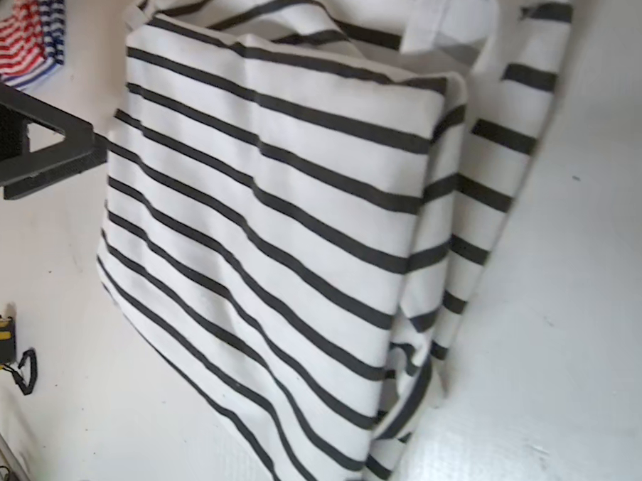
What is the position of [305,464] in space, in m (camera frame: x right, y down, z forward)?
(-0.008, 0.090, 0.209)

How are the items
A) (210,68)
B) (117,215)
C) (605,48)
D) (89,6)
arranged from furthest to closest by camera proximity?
(89,6) → (117,215) → (210,68) → (605,48)

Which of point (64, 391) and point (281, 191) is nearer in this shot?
point (281, 191)

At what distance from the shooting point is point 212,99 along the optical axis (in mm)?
239

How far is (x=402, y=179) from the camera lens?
16.3 centimetres

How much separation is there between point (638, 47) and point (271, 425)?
0.620 ft

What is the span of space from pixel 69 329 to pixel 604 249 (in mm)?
425

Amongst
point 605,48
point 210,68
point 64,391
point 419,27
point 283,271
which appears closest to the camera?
point 605,48

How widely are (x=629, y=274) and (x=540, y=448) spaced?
2.26 inches

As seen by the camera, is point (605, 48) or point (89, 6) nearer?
point (605, 48)

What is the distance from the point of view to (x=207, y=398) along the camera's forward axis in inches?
9.77

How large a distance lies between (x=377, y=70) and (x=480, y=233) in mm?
65

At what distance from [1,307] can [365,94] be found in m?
0.638

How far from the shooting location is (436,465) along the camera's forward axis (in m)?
0.194

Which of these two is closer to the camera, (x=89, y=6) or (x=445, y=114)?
(x=445, y=114)

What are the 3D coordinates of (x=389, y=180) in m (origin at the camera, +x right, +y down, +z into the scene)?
(0.021, -0.019, 0.165)

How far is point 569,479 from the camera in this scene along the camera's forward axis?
0.166m

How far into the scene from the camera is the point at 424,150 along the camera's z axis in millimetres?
160

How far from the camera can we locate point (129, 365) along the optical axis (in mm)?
344

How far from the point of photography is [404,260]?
0.167 meters

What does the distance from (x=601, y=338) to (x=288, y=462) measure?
0.131m

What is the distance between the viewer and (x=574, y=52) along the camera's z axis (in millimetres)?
163

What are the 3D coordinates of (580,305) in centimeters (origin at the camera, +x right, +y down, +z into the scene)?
(7.4, 1.8, 16.3)
